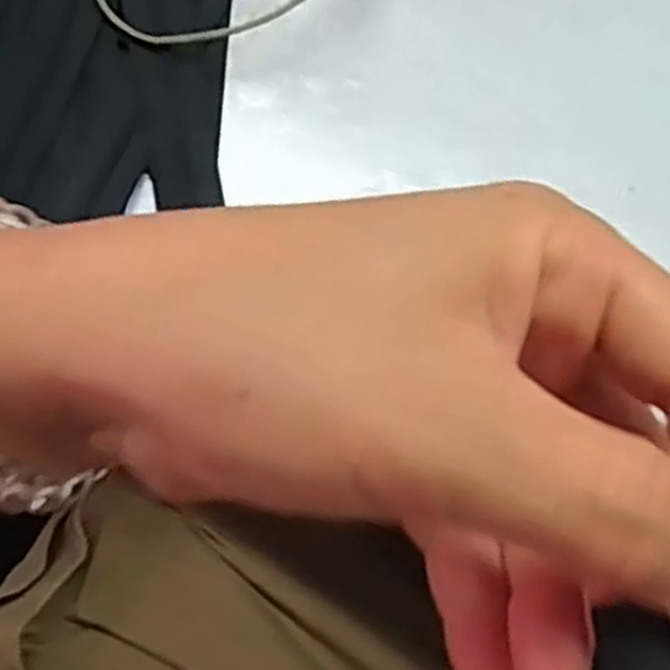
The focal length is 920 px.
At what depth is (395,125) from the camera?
422 mm

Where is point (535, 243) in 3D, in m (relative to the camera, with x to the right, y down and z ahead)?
(0.034, -0.016, 0.155)

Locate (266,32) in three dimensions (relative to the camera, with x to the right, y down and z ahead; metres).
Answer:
(-0.033, -0.148, 0.440)

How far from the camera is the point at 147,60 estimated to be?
0.42 m

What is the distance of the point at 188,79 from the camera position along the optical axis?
0.42 meters

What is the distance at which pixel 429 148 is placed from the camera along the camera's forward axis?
419 mm

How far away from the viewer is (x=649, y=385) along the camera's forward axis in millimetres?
161

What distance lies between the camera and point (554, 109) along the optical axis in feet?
1.40

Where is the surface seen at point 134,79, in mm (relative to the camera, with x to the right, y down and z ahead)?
(-91, -118, 416)

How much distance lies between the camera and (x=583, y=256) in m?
0.16

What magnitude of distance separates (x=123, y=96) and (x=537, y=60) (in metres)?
0.20

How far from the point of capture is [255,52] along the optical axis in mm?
437

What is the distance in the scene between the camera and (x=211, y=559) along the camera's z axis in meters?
0.48
